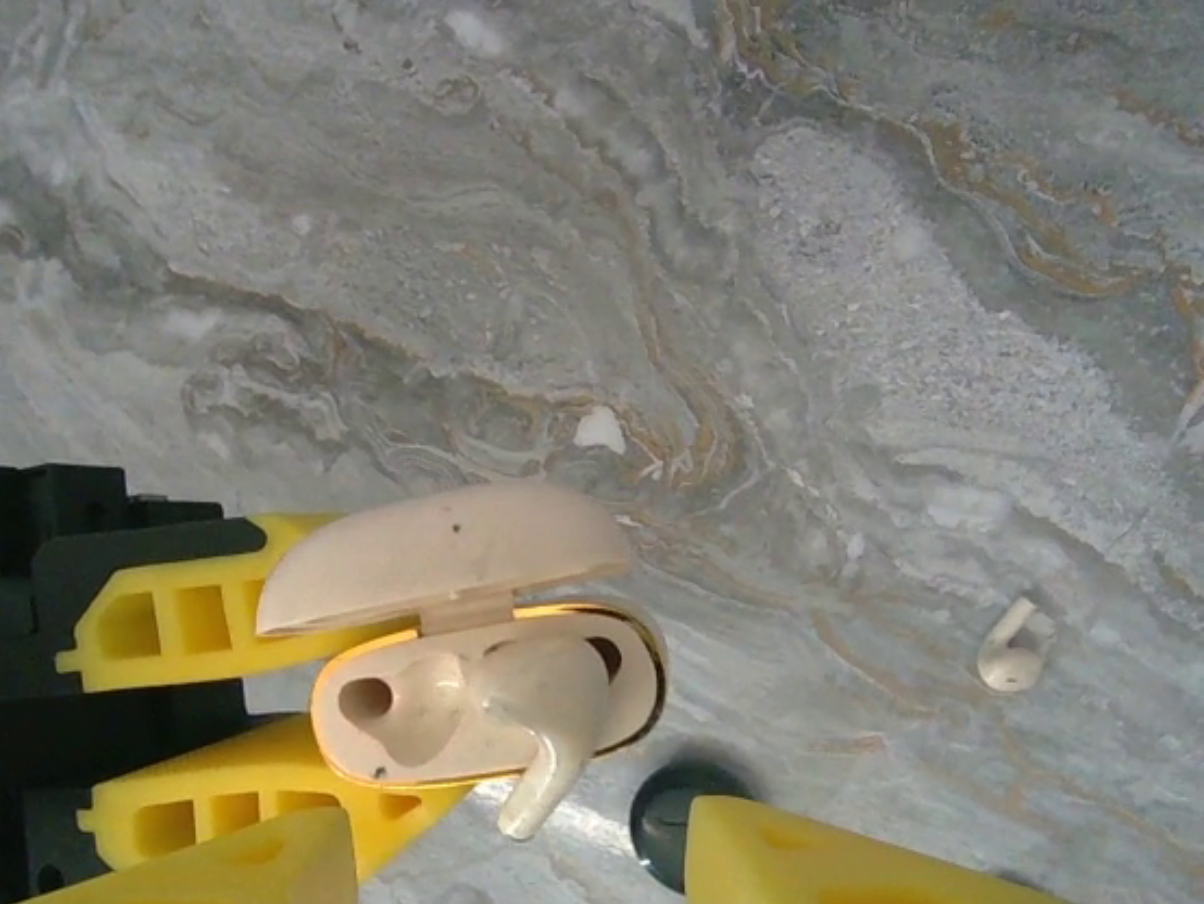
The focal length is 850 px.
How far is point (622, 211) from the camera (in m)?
0.33
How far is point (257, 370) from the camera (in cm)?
41.3
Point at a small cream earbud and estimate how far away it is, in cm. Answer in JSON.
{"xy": [1009, 668], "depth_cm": 27.4}
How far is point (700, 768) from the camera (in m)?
0.32
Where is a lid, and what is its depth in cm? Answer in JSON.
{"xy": [472, 544], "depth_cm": 10.9}
